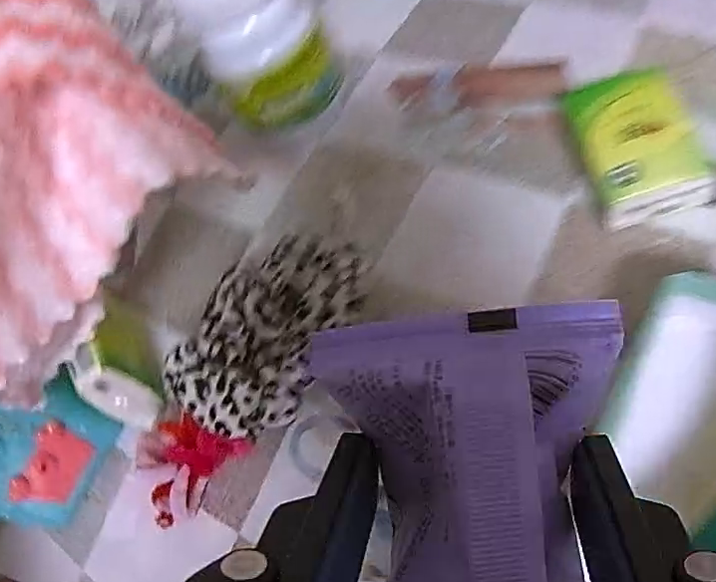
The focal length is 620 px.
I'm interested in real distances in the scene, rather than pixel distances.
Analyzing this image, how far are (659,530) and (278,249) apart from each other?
0.598 ft

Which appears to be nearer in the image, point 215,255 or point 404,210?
point 404,210

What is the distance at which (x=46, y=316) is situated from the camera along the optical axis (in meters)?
0.160

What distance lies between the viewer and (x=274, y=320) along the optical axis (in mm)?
233

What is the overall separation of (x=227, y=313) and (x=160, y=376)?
66mm

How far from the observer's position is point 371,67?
32.6 cm

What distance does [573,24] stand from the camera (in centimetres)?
29.4

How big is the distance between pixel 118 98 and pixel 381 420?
11.6cm

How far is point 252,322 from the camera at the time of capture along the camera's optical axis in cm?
23.7

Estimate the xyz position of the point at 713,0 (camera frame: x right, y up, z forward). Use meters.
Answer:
(0.192, 0.166, 0.272)

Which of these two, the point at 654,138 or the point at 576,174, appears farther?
the point at 576,174

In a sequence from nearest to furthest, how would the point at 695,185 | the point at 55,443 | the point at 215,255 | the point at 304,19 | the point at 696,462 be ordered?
the point at 696,462
the point at 695,185
the point at 55,443
the point at 304,19
the point at 215,255

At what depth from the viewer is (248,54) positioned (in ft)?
0.850

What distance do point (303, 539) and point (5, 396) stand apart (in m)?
0.128

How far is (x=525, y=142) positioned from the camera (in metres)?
0.268

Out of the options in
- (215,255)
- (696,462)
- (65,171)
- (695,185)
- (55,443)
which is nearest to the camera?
(65,171)

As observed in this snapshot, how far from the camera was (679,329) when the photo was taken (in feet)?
0.659

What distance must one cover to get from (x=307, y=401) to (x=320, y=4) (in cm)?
26.5

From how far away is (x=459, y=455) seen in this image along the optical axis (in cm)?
10.4

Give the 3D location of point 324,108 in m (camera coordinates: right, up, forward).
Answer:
(-0.018, 0.091, 0.298)

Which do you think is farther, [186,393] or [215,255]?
[215,255]

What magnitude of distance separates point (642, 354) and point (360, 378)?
11.1cm

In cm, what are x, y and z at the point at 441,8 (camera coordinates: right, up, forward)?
(4.4, 16.7, 33.3)
